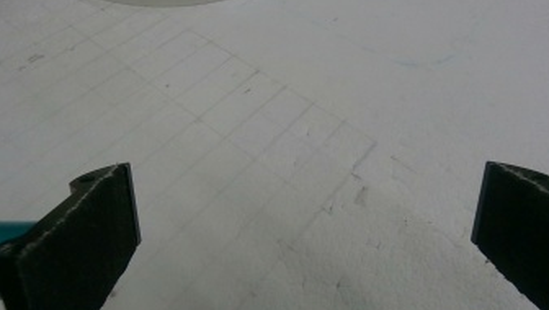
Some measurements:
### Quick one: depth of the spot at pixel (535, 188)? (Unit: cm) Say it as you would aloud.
eight centimetres

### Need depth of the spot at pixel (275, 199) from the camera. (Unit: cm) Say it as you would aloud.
sixteen centimetres

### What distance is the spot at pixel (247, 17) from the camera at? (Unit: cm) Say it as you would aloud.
twenty-four centimetres

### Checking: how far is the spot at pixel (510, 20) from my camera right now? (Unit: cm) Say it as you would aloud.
twenty-four centimetres

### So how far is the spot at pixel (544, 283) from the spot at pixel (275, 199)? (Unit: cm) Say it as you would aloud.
ten centimetres

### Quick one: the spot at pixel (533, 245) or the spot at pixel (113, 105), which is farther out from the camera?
the spot at pixel (113, 105)

